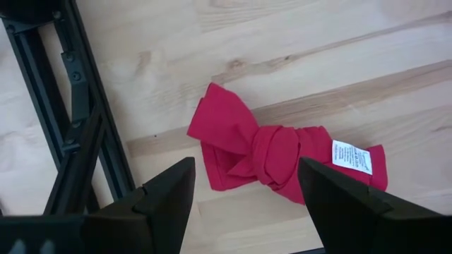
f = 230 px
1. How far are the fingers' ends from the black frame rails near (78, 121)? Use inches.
8.0 in
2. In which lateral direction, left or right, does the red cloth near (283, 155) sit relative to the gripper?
Right
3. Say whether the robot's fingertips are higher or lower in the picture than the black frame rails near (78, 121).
Lower
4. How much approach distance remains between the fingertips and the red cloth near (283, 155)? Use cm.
10.0 cm
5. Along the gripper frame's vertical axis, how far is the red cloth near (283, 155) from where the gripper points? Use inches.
Down: 1.7 in
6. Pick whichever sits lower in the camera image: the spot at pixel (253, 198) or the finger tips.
The spot at pixel (253, 198)
